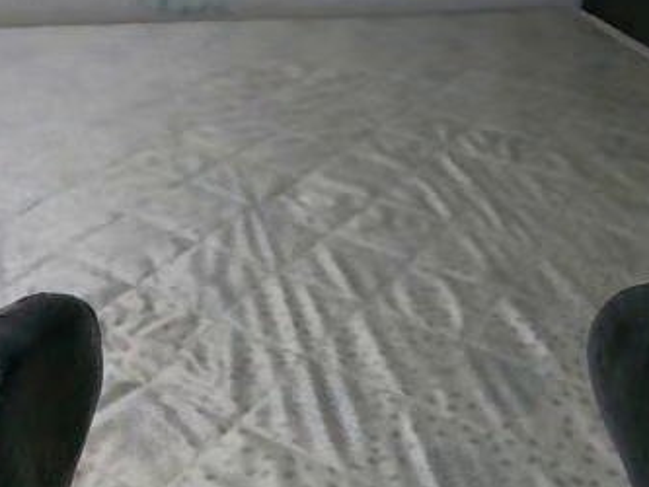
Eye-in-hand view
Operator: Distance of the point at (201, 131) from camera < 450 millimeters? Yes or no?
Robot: no
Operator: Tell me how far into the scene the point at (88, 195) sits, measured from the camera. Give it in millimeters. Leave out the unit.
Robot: 865
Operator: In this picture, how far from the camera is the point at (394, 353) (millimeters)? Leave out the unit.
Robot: 676
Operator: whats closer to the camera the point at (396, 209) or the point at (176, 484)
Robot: point at (176, 484)
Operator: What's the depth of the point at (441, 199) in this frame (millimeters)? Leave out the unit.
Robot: 905
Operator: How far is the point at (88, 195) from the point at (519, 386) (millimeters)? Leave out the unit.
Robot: 500
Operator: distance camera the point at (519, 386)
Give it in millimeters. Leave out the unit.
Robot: 652
